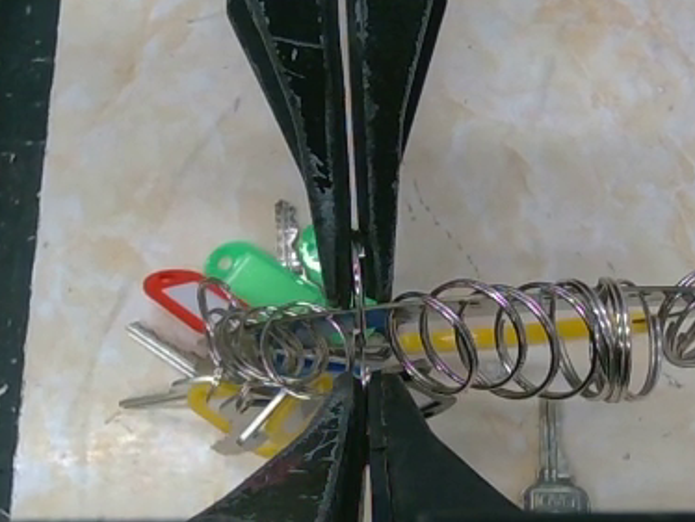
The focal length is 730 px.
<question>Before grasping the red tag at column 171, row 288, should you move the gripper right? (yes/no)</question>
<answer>No</answer>
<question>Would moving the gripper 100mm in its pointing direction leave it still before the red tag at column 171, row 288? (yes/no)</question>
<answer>No</answer>
